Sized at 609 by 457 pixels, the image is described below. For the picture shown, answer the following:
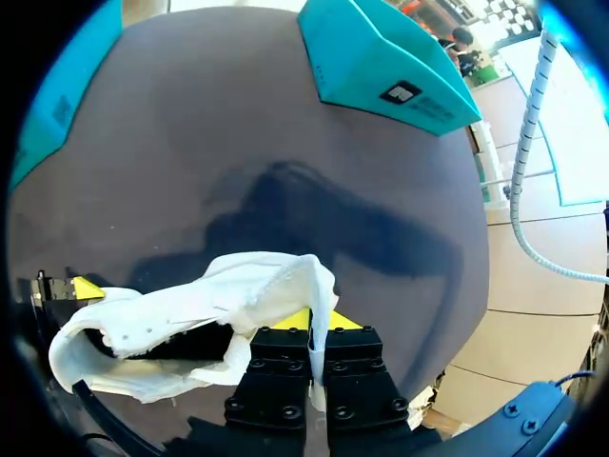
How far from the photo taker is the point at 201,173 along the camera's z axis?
0.178m

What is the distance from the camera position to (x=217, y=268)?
6.71 inches

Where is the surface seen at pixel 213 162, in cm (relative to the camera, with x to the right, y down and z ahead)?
(-11.1, -7.7, 18.4)

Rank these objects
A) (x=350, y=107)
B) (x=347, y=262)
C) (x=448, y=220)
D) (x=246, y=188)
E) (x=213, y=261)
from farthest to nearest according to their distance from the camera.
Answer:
(x=448, y=220) → (x=350, y=107) → (x=347, y=262) → (x=246, y=188) → (x=213, y=261)

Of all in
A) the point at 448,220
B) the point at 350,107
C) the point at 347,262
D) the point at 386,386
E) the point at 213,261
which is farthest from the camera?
the point at 448,220

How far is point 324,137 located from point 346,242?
14.3 centimetres

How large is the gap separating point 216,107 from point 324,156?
0.505ft

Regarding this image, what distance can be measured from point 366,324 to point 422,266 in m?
0.153

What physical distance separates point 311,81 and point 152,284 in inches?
13.49

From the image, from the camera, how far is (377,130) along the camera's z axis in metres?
0.296

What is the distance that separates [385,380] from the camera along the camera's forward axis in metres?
0.058

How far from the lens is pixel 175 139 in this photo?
0.163 metres

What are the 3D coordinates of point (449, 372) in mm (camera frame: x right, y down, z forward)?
(1604, 1687, 1599)

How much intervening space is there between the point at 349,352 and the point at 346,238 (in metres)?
0.186

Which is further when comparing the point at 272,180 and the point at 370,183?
the point at 370,183

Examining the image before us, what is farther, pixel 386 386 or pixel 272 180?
pixel 272 180

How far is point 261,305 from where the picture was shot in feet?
0.413

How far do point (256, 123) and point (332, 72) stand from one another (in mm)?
130

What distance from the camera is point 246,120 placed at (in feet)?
0.662

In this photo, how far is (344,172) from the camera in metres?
0.259

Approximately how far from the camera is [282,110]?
0.730ft

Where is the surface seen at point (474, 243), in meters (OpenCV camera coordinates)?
(0.469, 0.027, 0.466)
